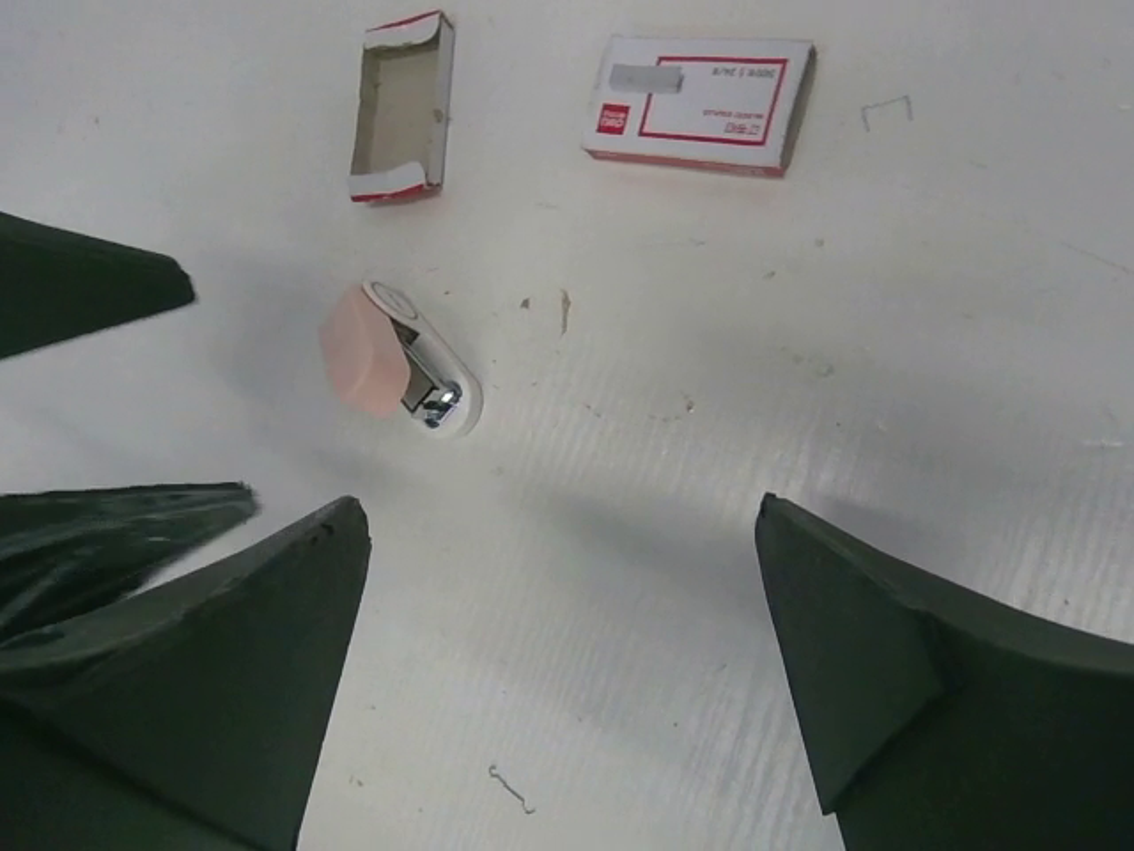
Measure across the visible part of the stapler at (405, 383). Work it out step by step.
Physical size ~ 6.5 cm
Endpoints: (337, 304), (450, 436)
Apparent size = sqrt((450 - 337)**2 + (436 - 304)**2) = 174 px
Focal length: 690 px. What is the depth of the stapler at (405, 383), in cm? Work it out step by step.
Distance = focal length * physical size / apparent size = 690 * 6.5 / 174 = 25.8 cm
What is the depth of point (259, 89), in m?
0.323
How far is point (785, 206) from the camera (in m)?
0.213
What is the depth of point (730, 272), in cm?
21.9
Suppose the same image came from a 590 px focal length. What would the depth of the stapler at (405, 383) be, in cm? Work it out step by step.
Distance = focal length * physical size / apparent size = 590 * 6.5 / 174 = 22.0 cm
